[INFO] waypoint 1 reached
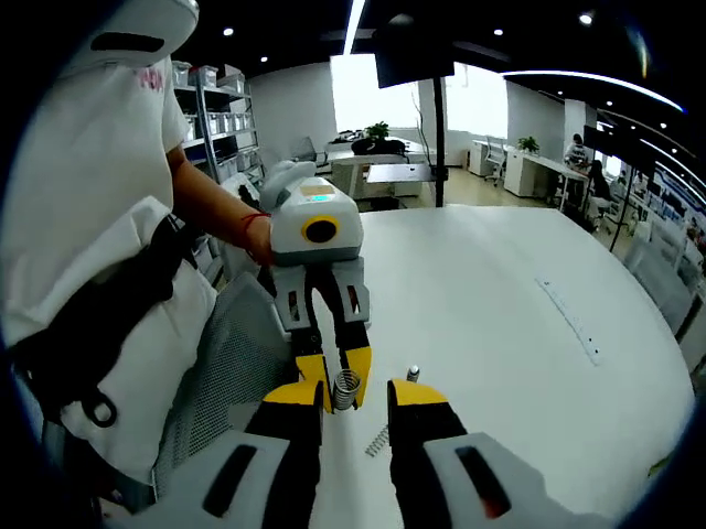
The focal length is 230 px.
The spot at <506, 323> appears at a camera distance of 38.6 cm.
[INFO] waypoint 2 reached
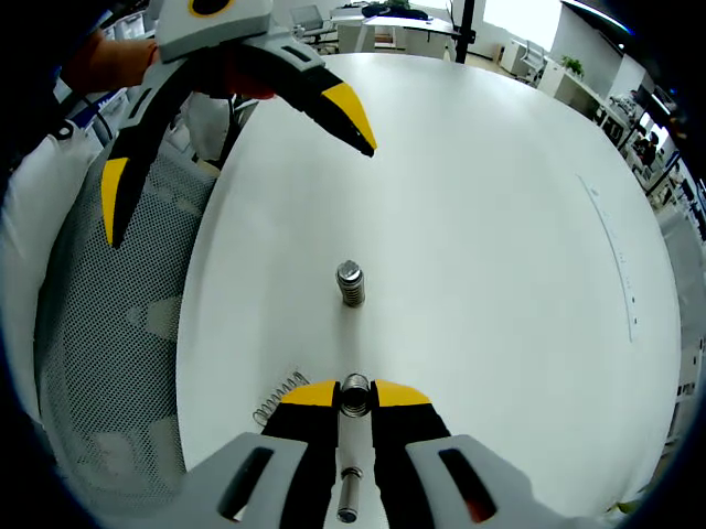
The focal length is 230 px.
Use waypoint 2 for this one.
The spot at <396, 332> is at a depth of 17.1 cm.
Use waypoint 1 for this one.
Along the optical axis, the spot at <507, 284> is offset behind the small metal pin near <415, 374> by 18.7 cm.
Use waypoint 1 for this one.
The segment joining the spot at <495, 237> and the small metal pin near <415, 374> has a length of 56.8 cm.
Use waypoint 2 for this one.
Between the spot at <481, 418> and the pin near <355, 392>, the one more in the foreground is the pin near <355, 392>.
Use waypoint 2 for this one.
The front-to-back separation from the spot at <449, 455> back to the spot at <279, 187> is 17.8 cm.
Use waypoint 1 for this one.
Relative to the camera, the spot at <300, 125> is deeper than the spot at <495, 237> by 310.7 cm.
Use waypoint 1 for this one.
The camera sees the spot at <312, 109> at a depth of 358.1 cm.
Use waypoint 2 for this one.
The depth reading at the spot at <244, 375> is 16.0 cm.
